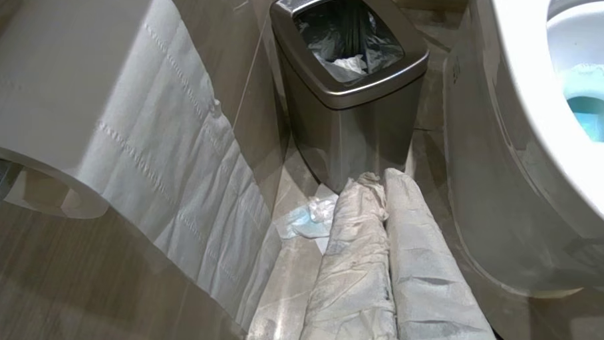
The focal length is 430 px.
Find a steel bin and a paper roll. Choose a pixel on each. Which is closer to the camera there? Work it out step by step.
Steel bin: pixel (348, 86), depth ~ 59.7 cm
Paper roll: pixel (65, 98), depth ~ 17.0 cm
Compare the depths: 17.0 < 59.7
Closer to the camera: paper roll
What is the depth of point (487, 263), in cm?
72.3
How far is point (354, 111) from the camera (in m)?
0.623
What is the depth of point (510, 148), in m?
0.443
